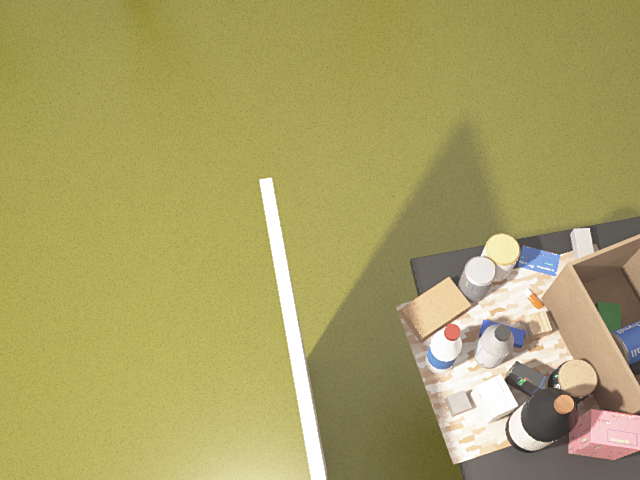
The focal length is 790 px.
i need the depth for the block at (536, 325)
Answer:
167 centimeters
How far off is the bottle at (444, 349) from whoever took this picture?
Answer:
154 centimeters
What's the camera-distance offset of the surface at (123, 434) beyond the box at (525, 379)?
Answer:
94 centimeters
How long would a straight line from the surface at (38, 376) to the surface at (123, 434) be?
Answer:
36 centimeters
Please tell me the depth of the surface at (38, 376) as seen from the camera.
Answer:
260 centimeters
